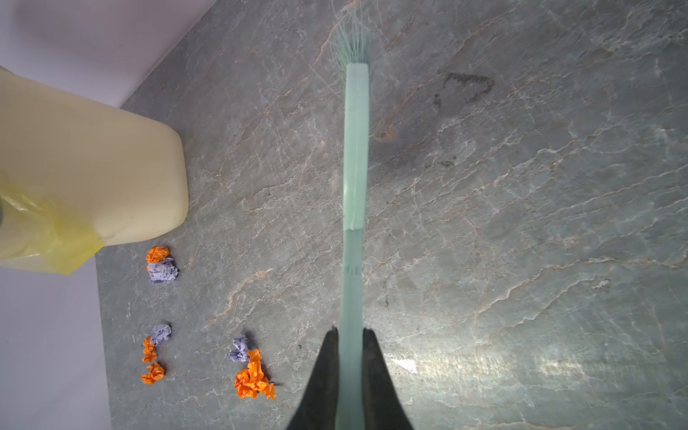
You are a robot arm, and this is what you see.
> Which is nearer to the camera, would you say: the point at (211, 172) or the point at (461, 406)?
Of the point at (211, 172) and the point at (461, 406), nearest the camera position is the point at (461, 406).
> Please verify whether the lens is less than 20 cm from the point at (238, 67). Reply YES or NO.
NO.
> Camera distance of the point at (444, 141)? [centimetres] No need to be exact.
The point at (444, 141) is at a depth of 22 cm.
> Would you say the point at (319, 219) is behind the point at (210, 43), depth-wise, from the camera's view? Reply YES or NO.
NO.
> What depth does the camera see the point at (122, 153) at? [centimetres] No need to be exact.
The picture puts the point at (122, 153) at a depth of 34 cm.
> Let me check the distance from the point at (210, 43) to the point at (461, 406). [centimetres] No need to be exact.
The distance from the point at (210, 43) to the point at (461, 406) is 56 cm.
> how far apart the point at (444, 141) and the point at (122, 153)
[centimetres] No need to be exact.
Going straight from the point at (444, 141) to the point at (122, 153) covers 42 cm.
